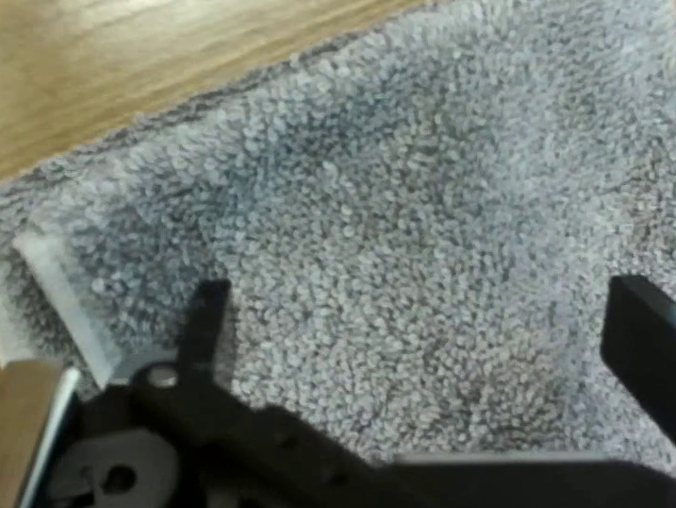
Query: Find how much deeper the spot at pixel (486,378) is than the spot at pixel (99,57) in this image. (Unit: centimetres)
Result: 3.1
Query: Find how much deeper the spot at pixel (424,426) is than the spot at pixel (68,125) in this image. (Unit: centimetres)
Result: 2.7
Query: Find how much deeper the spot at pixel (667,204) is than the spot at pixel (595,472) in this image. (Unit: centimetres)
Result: 12.2
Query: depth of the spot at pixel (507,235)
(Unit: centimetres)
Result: 20.5
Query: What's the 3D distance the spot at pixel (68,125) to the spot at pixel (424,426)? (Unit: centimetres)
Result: 13.0
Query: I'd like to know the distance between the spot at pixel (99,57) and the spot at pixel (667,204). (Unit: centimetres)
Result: 17.6
